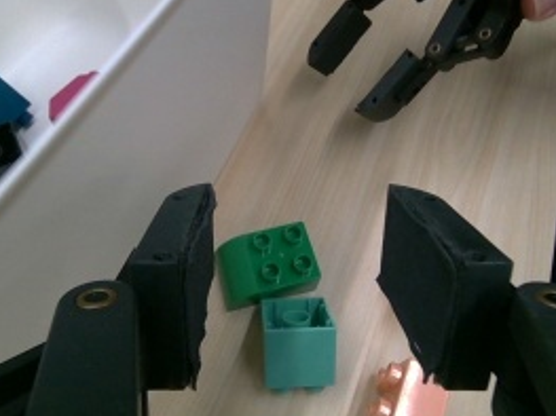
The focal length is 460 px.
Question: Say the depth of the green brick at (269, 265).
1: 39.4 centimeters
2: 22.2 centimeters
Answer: 2: 22.2 centimeters

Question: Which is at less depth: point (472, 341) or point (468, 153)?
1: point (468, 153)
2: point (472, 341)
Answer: 2: point (472, 341)

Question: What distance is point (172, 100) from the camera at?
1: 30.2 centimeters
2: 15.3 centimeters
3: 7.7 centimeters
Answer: 2: 15.3 centimeters

